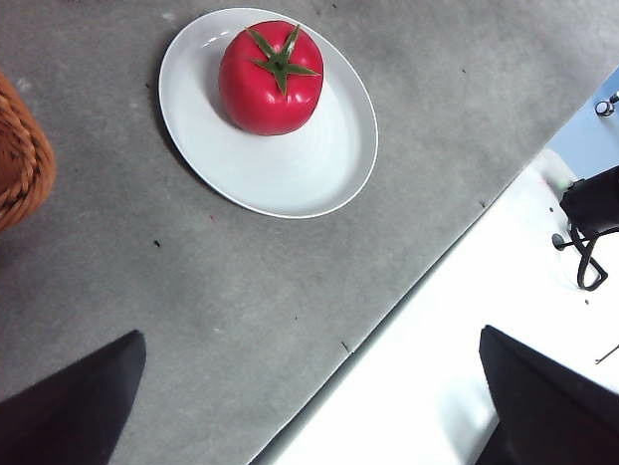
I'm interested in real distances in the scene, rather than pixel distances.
how far the spot at (427, 381) from the spot at (184, 454)
Roughly is fine. Say it as you would aloud.
nineteen centimetres
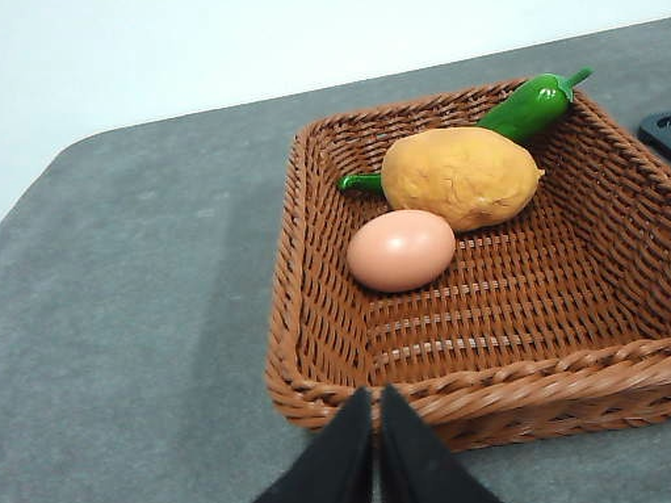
how far the spot at (210, 494) from the spot at (511, 367)
Roughly is fine. Say it as you would aloud.
fourteen centimetres
